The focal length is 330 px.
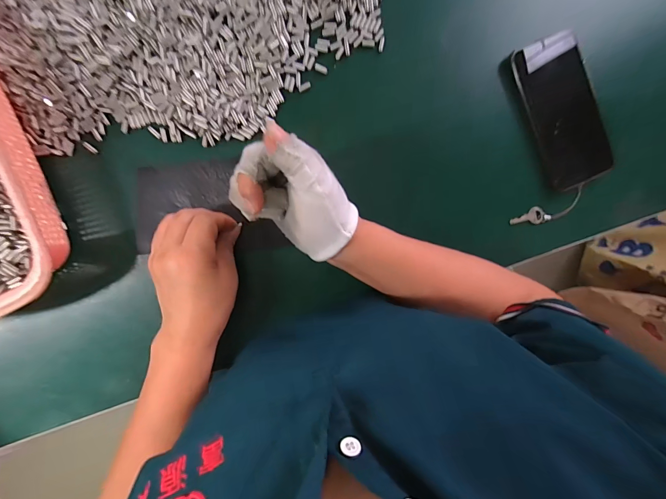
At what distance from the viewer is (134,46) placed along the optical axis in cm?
32.5

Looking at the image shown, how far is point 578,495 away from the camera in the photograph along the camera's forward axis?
145 millimetres

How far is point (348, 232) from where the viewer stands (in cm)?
26.8

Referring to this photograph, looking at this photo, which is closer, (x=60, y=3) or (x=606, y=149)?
(x=60, y=3)

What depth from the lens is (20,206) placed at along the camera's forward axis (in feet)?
0.886

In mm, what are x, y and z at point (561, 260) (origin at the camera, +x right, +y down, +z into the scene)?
(715, 35, 1046)

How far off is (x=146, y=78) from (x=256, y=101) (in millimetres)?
109

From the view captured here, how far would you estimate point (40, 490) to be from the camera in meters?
1.186

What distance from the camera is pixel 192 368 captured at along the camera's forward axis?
0.297 meters

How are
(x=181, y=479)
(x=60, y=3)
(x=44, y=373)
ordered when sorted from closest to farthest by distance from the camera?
1. (x=181, y=479)
2. (x=60, y=3)
3. (x=44, y=373)

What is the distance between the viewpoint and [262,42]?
0.337 metres

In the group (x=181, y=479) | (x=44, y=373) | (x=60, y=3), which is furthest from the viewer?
(x=44, y=373)

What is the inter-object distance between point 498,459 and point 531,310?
0.164 metres

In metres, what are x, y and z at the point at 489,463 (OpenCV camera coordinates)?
(0.072, 0.098, 0.154)

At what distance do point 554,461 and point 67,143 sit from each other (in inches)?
18.06

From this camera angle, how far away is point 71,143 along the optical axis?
33.6cm

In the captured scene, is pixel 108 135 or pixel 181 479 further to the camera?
pixel 108 135

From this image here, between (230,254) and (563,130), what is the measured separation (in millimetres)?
373

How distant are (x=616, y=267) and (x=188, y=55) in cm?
121.5

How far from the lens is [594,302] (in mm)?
875

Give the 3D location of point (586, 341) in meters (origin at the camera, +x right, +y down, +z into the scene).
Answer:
(0.173, 0.063, 0.229)

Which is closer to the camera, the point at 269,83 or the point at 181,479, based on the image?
the point at 181,479

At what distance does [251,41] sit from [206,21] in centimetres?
4.6
